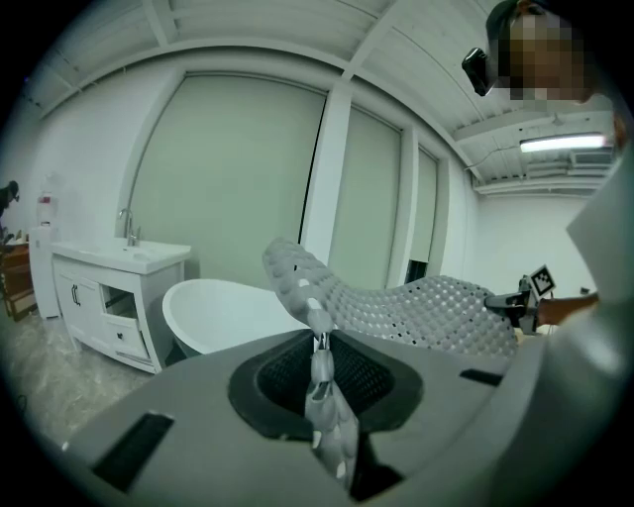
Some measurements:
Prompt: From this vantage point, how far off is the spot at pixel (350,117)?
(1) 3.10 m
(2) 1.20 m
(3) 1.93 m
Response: 2

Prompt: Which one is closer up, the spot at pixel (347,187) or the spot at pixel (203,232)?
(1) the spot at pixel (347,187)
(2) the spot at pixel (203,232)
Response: 2

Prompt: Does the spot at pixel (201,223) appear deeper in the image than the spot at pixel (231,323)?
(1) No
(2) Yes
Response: 2

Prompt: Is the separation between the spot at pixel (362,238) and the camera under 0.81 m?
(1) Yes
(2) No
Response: 2

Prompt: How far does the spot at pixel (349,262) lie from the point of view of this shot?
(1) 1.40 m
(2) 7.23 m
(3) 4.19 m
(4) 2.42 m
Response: 1

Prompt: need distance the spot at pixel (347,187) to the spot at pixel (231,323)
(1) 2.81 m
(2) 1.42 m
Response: 2

